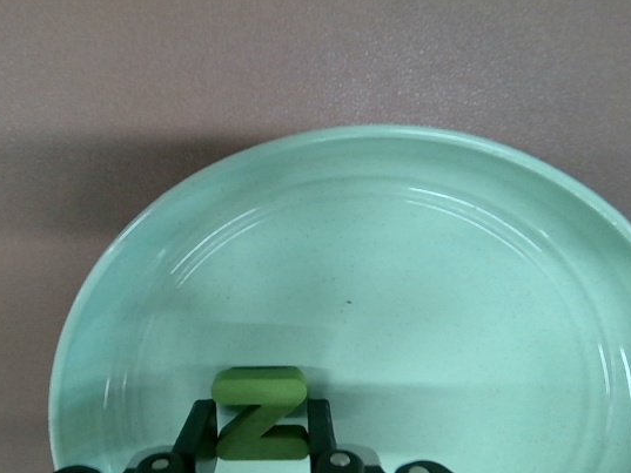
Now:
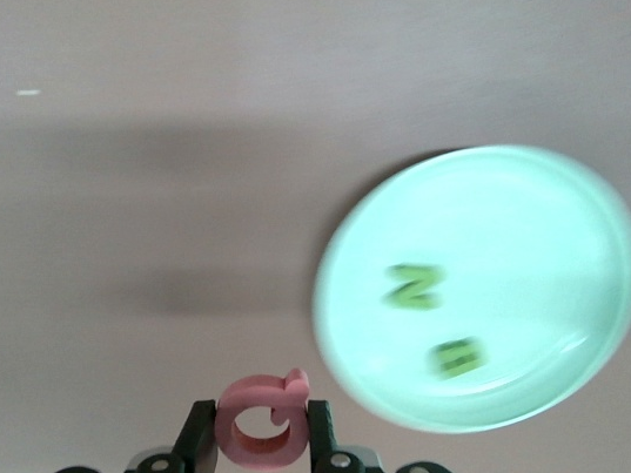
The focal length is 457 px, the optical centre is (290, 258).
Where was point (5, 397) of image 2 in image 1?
out of view
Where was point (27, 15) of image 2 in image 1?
out of view
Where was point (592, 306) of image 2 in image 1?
[604, 462]
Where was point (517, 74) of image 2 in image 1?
out of view
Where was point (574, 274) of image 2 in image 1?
[565, 396]
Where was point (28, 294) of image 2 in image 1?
out of view
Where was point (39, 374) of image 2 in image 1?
out of view
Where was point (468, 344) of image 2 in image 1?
out of view
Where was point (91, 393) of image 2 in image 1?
out of view
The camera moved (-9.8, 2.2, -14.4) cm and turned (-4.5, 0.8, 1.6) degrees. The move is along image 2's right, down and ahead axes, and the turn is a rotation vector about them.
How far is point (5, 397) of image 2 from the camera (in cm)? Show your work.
In image 1: out of view, so can't triangulate
Depth by eye: about 35.0 cm
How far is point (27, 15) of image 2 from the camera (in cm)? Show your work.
In image 1: out of view, so can't triangulate
Depth by eye: about 26.2 cm
